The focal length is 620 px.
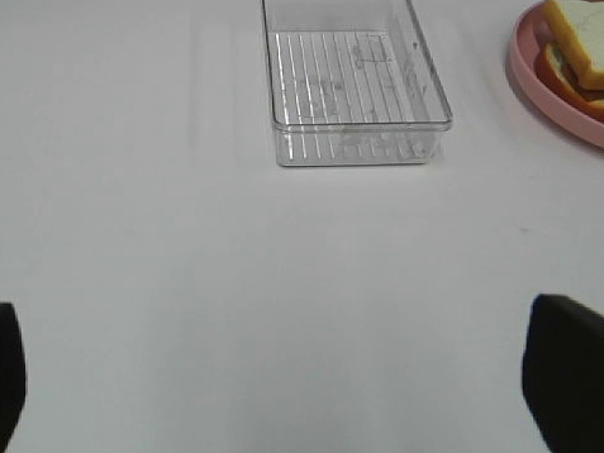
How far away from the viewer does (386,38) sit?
585 millimetres

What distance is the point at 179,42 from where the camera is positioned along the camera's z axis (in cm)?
55.8

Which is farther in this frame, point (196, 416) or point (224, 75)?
point (224, 75)

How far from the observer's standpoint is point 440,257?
0.440 meters

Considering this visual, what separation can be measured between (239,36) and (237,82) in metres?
0.066

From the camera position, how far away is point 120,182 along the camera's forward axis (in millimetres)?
456

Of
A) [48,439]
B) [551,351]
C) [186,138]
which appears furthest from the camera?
[186,138]

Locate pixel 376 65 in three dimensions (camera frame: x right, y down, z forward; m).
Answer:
(0.068, -0.147, 0.562)

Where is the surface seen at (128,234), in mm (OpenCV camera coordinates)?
(-120, 6, 430)

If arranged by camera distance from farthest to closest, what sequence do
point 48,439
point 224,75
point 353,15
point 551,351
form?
point 353,15, point 224,75, point 48,439, point 551,351

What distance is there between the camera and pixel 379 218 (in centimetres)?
45.7

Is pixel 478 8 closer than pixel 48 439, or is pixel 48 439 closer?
pixel 48 439

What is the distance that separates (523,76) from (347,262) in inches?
9.68

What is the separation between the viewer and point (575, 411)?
0.109 m

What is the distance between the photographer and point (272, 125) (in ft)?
1.551

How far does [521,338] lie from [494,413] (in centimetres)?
5.5

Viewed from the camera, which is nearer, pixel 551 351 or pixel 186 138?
pixel 551 351

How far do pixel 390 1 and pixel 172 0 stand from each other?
21.1 centimetres

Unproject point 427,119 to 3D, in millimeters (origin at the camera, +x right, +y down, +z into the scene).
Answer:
(101, -86, 504)

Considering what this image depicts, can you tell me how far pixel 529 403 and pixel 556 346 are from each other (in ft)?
0.057

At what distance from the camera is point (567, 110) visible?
0.507 metres

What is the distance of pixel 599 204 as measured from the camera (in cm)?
48.1

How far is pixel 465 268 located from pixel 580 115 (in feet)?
0.562
